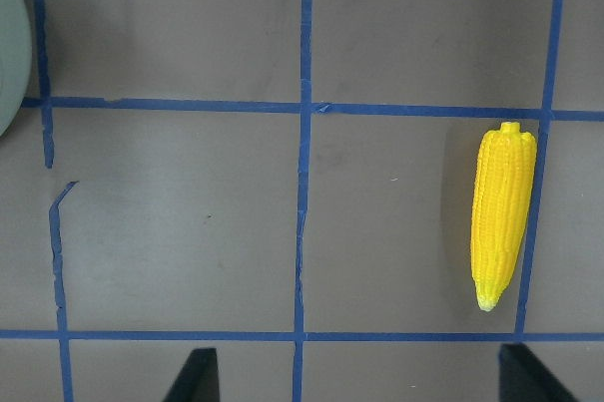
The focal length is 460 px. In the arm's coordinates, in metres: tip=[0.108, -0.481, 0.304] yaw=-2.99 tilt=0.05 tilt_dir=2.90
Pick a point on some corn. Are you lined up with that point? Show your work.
Corn: pixel (506, 151)
Going straight down, the gripper lands at: (320, 209)
Error right in the picture ≈ 0.166 m
Error up in the picture ≈ 0.056 m
Picture right, in the arm's axes = (cos(yaw), sin(yaw)) = (cos(-2.99), sin(-2.99)) = (-0.989, -0.151)
Picture up, in the arm's axes = (-sin(yaw), cos(yaw)) = (0.151, -0.989)
Move = error right × picture right + error up × picture up = 0.166 × (-0.989, -0.151) + 0.056 × (0.151, -0.989) = (-0.156, -0.080) m
New position = tip + move = (0.108, -0.481) + (-0.156, -0.080) = (-0.048, -0.561) m
Distance to move = √((-0.156)² + (-0.080)²) = 0.175 m
Lined up (within 0.02 m)? 0.175 ≥ 0.02, so no
